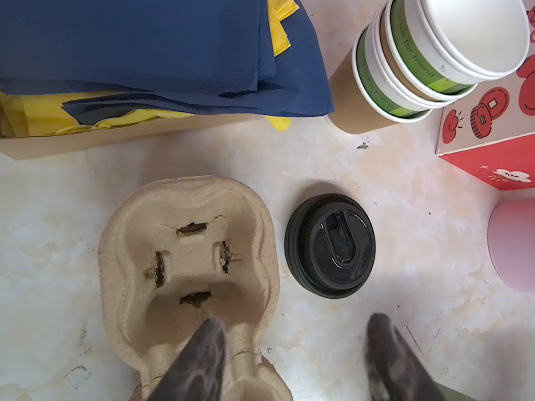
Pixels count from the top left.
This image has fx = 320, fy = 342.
<question>Relative to the black lid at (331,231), which way is the brown pulp cup carrier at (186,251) in the photo: right or left?</question>
<answer>Left</answer>
<question>Does the black lid span more than 2 in in width? (yes/no)</question>
<answer>Yes</answer>
